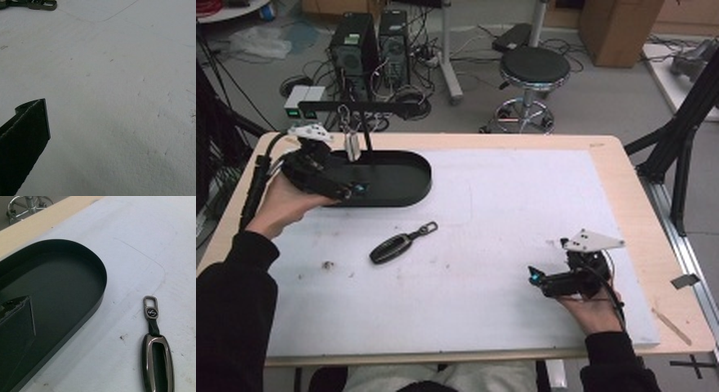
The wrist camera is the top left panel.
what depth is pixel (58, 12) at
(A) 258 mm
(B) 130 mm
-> A
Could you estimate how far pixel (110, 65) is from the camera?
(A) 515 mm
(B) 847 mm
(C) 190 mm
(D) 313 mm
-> C
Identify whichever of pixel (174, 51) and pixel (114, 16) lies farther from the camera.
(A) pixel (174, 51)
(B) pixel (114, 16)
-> B
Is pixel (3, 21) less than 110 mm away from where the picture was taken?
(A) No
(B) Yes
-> A
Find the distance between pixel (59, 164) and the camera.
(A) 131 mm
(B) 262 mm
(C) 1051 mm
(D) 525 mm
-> A
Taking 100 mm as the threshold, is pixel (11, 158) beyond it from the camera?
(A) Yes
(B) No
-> B
